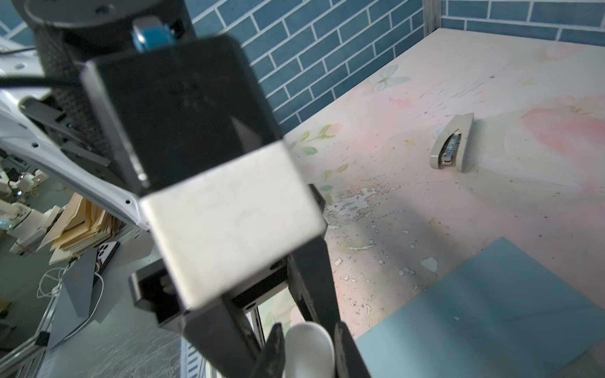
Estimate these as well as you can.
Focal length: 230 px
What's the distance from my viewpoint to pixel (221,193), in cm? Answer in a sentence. Looking through the camera, pixel (221,193) is about 5.6 cm away.
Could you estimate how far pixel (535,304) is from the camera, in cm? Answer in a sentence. Pixel (535,304) appears at a camera distance of 23.6 cm.
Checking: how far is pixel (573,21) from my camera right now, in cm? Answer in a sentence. From the viewpoint of this photo, pixel (573,21) is 44.4 cm away.
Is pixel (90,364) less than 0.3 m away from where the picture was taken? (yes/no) No.
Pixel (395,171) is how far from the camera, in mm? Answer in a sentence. Pixel (395,171) is at a depth of 427 mm.
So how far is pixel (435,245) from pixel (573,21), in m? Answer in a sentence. The real-world distance between pixel (435,245) and pixel (573,21) is approximately 0.508 m.
